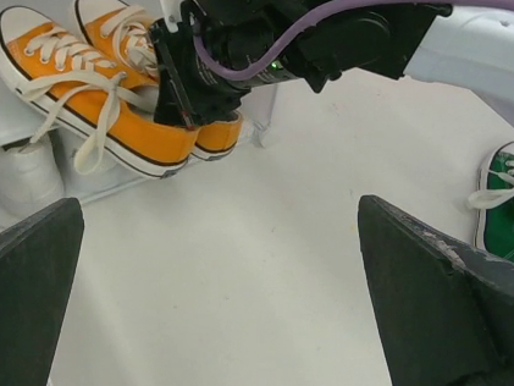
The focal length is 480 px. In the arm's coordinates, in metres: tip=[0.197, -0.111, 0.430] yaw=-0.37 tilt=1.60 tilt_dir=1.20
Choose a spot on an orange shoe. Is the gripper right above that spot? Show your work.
Orange shoe: at (77, 87)
Where the gripper would land: below the picture
Gap right in the picture ≈ -0.117 m
Gap up in the picture ≈ 0.259 m
Picture right, in the arm's axes = (cos(yaw), sin(yaw)) = (cos(-0.37), sin(-0.37)) = (0.932, -0.362)
Picture up, in the arm's axes = (-sin(yaw), cos(yaw)) = (0.362, 0.932)
Move = gap right * picture right + gap up * picture up = -0.117 * (0.932, -0.362) + 0.259 * (0.362, 0.932) = (-0.015, 0.284) m
Target = tip + move = (0.197, -0.111) + (-0.015, 0.284) = (0.182, 0.173) m
Length of the move = sqrt((-0.015)^2 + 0.284^2) = 0.284 m
Lined up (within 0.02 m)? 0.284 >= 0.02, so no
